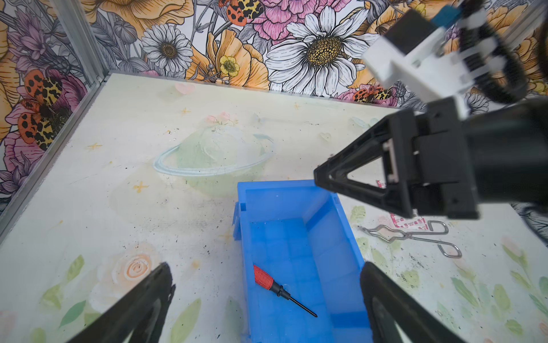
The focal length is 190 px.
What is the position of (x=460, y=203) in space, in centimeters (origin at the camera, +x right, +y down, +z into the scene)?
(11.3, 2.1, 11.3)

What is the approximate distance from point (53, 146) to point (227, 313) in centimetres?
47.9

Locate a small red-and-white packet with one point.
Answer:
[409, 222]

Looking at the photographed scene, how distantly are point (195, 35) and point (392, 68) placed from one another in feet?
1.72

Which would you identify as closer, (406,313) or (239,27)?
(406,313)

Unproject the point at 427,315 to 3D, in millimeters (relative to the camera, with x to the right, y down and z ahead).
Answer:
(53, 46, 63)

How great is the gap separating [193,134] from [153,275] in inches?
16.03

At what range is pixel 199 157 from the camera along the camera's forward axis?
419 mm

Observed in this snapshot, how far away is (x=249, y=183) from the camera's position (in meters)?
0.28

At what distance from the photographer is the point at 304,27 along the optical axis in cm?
52.2

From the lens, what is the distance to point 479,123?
0.380 ft

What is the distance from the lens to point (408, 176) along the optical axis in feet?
0.42

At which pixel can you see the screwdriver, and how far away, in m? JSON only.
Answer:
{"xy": [278, 286], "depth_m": 0.293}

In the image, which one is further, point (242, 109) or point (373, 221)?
point (242, 109)

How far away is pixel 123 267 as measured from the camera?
0.28m

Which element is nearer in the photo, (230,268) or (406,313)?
(406,313)

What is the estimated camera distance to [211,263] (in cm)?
30.6

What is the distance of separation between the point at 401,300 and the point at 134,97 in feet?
1.96

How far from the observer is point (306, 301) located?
0.30 meters
